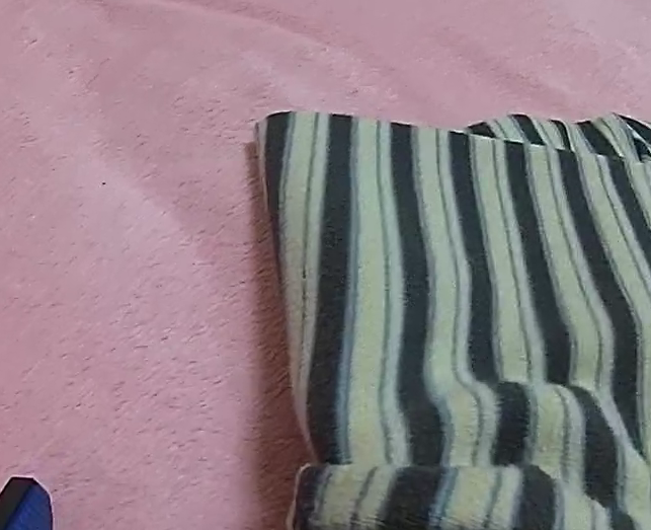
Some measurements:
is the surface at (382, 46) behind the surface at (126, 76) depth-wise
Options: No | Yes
Yes

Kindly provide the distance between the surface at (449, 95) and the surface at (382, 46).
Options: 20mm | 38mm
38mm

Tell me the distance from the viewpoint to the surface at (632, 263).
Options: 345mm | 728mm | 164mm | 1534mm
164mm

